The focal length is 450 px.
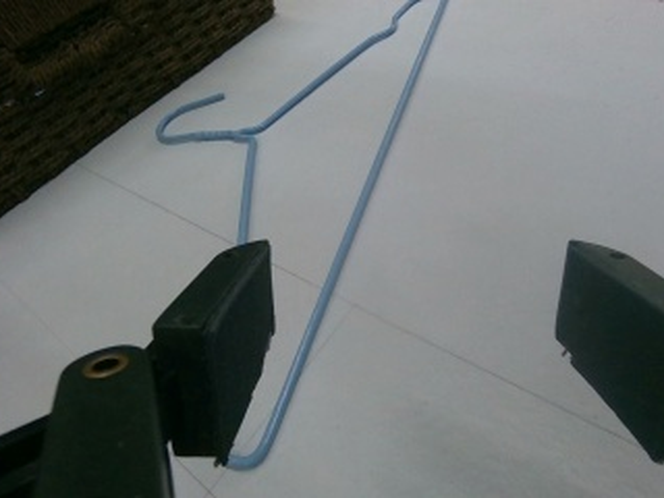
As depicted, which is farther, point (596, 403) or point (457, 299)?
point (457, 299)

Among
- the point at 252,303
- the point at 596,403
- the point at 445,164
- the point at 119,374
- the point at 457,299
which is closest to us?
the point at 119,374

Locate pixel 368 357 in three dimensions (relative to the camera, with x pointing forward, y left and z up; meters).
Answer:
(0.186, -0.016, -0.045)

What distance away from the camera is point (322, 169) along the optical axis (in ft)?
0.906

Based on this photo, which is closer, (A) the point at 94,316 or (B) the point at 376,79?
(A) the point at 94,316

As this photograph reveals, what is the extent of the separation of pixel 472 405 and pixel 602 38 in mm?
261

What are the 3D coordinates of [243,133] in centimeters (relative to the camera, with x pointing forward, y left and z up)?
(32.7, 6.1, 8.2)

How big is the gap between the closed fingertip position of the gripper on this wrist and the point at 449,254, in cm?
10.3

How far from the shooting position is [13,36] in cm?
31.6

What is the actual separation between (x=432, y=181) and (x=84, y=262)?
0.703 ft

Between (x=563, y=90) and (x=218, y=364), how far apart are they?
0.267m

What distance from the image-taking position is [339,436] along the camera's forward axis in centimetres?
16.9

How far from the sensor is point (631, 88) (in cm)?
24.0

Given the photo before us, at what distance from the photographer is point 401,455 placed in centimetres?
15.8

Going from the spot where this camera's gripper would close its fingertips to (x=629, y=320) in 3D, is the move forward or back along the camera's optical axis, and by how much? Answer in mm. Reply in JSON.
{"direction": "back", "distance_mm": 36}

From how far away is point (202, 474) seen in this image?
0.178 m

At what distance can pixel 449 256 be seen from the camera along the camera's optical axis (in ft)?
0.675

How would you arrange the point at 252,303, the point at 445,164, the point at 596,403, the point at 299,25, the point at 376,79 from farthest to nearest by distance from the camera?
the point at 299,25, the point at 376,79, the point at 445,164, the point at 596,403, the point at 252,303

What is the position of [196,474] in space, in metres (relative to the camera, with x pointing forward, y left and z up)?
(0.179, 0.052, -0.087)

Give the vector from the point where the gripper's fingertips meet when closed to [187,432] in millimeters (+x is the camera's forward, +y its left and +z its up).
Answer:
(-37, 42, -21)

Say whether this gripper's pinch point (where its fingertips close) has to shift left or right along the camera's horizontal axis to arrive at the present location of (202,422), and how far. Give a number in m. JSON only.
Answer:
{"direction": "left", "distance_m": 0.040}

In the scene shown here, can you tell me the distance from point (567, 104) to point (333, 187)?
5.67 inches

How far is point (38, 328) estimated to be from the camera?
261mm

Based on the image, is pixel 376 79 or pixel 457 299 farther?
pixel 376 79

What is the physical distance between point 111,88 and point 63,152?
0.063 meters

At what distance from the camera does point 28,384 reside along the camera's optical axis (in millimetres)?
236

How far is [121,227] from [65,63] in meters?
0.142
